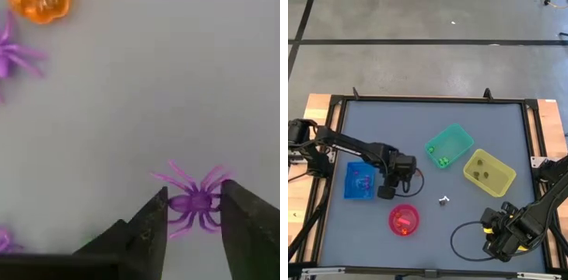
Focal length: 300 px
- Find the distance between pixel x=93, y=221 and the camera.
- 0.130 meters.
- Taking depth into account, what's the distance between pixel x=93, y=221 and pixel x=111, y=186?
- 0.017 meters.
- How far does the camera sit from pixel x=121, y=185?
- 0.127 meters.
